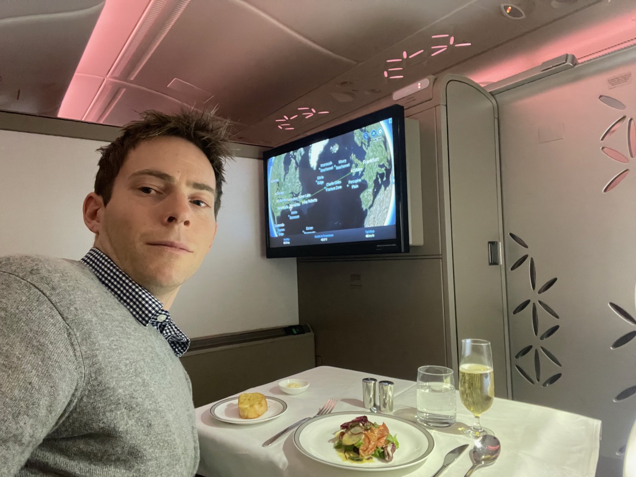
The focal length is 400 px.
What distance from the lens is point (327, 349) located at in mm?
2740

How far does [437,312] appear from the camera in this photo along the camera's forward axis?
78.4 inches

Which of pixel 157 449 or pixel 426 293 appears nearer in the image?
pixel 157 449

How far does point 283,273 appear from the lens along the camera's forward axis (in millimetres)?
2934

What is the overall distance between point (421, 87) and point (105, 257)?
1.75 metres

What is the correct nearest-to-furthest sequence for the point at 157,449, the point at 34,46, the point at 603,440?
1. the point at 157,449
2. the point at 603,440
3. the point at 34,46

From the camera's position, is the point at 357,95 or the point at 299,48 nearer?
the point at 299,48

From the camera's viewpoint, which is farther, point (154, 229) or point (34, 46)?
point (34, 46)

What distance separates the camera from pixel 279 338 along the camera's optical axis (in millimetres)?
2717

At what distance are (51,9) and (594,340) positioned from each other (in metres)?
2.98

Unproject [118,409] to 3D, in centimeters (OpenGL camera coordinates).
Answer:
(-32, -28, -64)

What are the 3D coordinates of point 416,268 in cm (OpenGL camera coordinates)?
(52, -16, -209)

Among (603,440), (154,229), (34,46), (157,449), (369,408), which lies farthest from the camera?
(34,46)

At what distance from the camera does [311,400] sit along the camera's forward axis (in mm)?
1238

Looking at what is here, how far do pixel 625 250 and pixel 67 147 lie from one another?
9.41ft

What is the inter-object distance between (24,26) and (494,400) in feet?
8.64

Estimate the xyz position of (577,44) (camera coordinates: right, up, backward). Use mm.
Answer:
(1258, 939, -1923)

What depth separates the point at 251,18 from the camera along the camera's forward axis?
1.86m

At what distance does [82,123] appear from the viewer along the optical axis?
225 cm

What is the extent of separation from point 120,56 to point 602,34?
2502 mm

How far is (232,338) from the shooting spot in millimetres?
2611

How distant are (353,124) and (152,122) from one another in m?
1.30

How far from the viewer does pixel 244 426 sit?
1.05m
